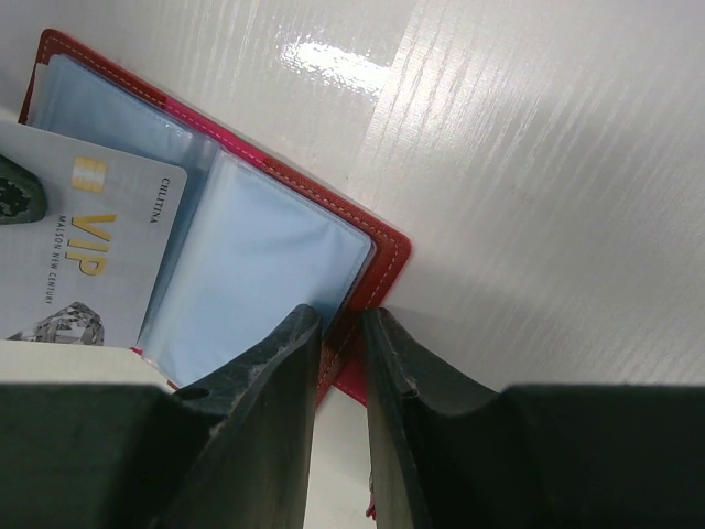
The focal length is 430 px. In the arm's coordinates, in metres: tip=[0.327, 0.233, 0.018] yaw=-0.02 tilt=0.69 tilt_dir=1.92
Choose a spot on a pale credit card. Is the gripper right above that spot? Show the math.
Pale credit card: at (94, 254)
Going straight down, the gripper lands at: (345, 316)
Offset right in the picture ≈ -0.085 m
Offset up in the picture ≈ 0.021 m
Picture right, in the arm's axes = (cos(yaw), sin(yaw)) = (cos(-0.02), sin(-0.02)) = (1.000, -0.020)
Picture up, in the arm's axes = (-sin(yaw), cos(yaw)) = (0.020, 1.000)
Move = offset right · picture right + offset up · picture up = -0.085 · (1.000, -0.020) + 0.021 · (0.020, 1.000) = (-0.085, 0.023) m
Goal = tip + move = (0.327, 0.233) + (-0.085, 0.023) = (0.242, 0.256) m
Length of the move = √((-0.085)² + 0.023²) = 0.088 m
Lined up (within 0.02 m)? 0.088 ≥ 0.02, so no
